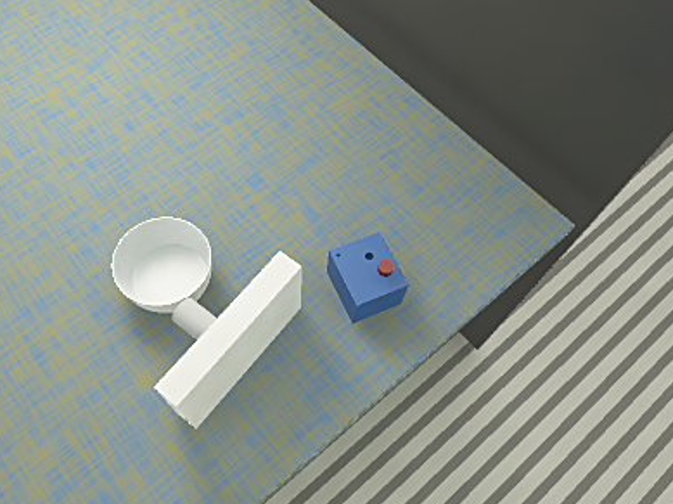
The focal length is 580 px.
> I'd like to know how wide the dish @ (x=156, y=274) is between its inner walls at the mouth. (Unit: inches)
5 inches
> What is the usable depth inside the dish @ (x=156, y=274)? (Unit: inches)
2 inches
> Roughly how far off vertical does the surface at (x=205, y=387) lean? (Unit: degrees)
1 degree
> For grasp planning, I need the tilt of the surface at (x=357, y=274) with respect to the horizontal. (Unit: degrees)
0 degrees
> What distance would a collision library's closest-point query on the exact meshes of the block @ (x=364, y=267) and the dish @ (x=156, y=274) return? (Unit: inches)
6 inches
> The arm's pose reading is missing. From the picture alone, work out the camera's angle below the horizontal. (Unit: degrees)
62 degrees
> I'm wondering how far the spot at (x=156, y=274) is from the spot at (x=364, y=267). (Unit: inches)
11 inches
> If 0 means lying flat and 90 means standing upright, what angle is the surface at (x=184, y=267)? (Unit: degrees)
0 degrees
